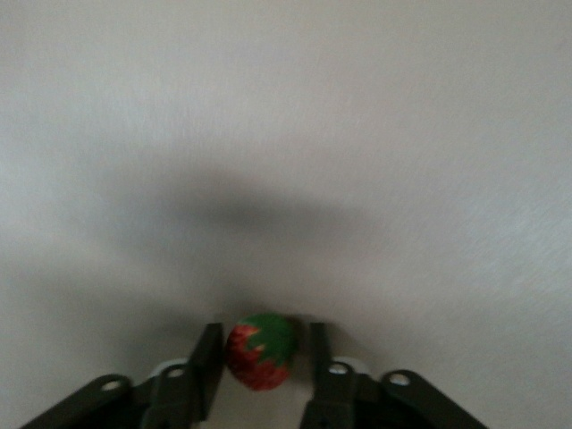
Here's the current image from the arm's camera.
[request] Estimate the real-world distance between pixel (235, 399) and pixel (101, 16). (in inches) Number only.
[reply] 8.6
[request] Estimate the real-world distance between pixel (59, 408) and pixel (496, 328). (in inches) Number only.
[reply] 6.3
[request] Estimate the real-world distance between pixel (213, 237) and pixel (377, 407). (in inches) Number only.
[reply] 4.3
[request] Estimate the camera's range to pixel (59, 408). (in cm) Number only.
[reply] 9.8
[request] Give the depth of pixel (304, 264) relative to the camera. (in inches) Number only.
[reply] 6.4
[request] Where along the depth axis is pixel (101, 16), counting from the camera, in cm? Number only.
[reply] 19.3
